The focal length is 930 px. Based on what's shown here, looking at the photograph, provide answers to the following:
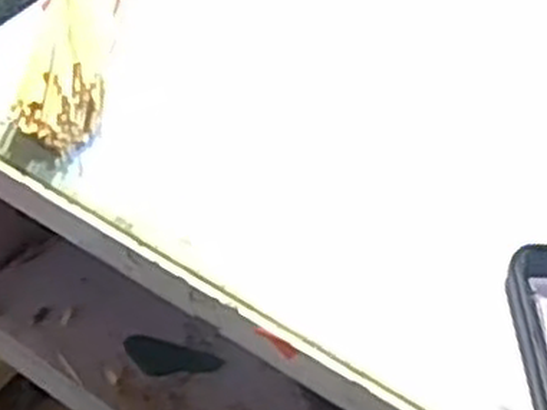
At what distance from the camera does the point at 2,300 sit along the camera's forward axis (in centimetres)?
59.7

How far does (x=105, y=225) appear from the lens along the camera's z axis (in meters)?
0.440

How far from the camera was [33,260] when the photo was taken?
0.624m

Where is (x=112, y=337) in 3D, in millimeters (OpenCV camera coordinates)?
(-104, 86, 587)

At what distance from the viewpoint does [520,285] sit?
0.423m

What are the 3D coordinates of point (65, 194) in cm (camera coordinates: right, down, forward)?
(-10.3, -0.5, 45.0)

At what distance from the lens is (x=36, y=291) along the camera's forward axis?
1.988 feet

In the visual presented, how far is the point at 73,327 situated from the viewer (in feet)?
1.937

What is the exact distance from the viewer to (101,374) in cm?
56.9

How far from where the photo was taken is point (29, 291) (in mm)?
607

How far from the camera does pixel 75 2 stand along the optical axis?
51.2 cm
